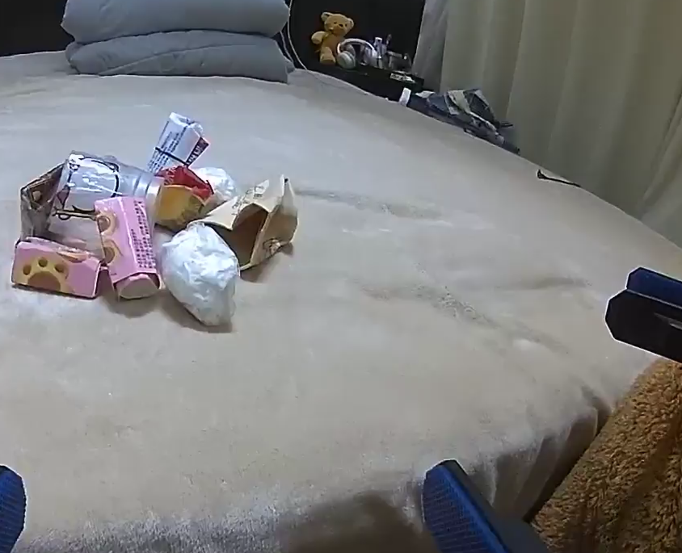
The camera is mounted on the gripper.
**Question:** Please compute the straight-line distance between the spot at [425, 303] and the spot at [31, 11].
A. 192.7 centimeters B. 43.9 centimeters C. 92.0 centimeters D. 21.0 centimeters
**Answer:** A.

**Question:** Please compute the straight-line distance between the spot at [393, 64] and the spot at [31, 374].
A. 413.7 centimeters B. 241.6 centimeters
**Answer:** B.

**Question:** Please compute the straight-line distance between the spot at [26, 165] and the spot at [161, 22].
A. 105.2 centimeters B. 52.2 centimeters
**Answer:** A.

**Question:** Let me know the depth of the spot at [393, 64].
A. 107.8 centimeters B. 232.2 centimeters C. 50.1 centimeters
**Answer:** B.

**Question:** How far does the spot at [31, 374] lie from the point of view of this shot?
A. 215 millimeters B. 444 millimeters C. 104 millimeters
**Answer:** A.

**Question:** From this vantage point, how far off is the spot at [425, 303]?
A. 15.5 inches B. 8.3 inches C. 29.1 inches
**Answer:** A.

